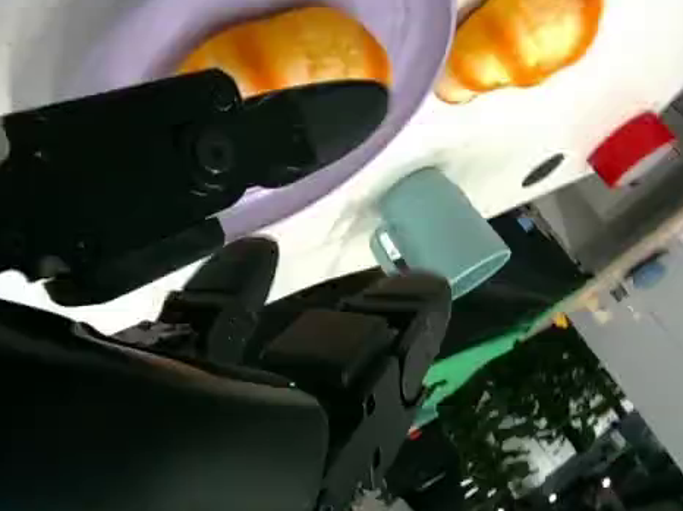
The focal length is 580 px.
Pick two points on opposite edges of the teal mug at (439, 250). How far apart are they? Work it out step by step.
Actual size ~ 11.6 cm
Endpoints: (388, 188), (473, 291)
Apparent size = sqrt((473 - 388)**2 + (291 - 188)**2) = 134 px
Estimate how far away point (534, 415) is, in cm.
407.8
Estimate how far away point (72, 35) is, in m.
0.201
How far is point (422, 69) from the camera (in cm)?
30.6
